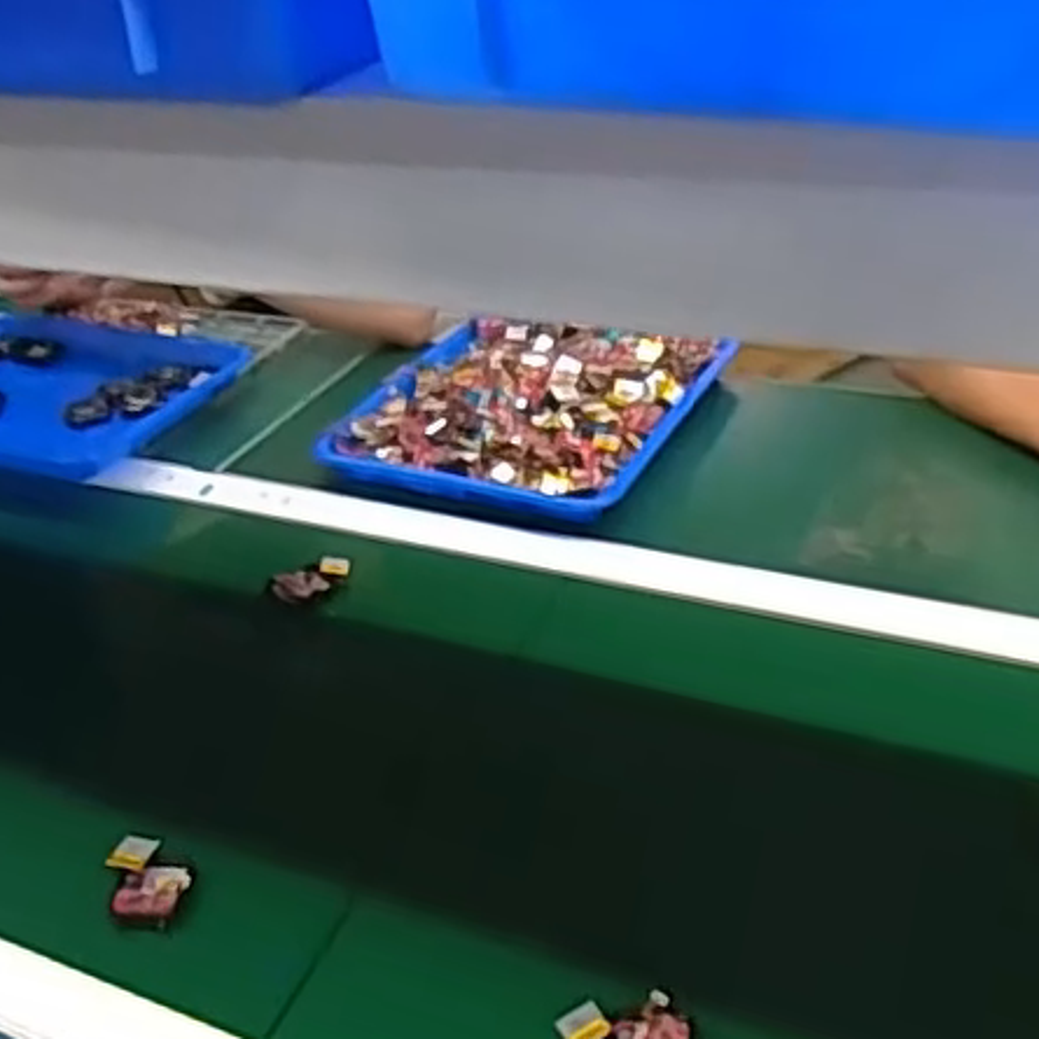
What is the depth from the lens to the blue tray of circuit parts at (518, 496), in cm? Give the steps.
Edge pixels: (314, 458), (733, 345)
True span across the line of sight: about 35.4 cm
Apparent span = sqrt((733 - 314)^2 + (458 - 345)^2) = 434 px
Focal length: about 1310 px
Depth = focal length * true span / apparent span = 1310 * 35.4 / 434 = 106.9 cm
